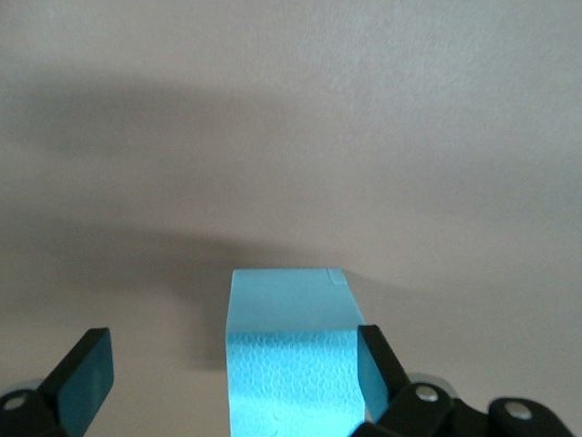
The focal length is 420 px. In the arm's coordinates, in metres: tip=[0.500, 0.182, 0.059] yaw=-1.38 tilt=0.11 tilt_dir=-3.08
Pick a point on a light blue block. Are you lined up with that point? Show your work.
Light blue block: at (291, 352)
Spot straight below the gripper: (236, 330)
Gap right in the picture ≈ 0.021 m
Gap up in the picture ≈ -0.005 m
Picture right, in the arm's axes = (cos(yaw), sin(yaw)) = (cos(-1.38), sin(-1.38)) = (0.190, -0.982)
Picture up, in the arm's axes = (-sin(yaw), cos(yaw)) = (0.982, 0.190)
Move = gap right × picture right + gap up × picture up = 0.021 × (0.190, -0.982) + (-0.005) × (0.982, 0.190) = (-0.001, -0.022) m
New position = tip + move = (0.500, 0.182) + (-0.001, -0.022) = (0.499, 0.160) m
Length of the move = √((-0.001)² + (-0.022)²) = 0.022 m
Lined up (within 0.02 m)? 0.022 ≥ 0.02, so no
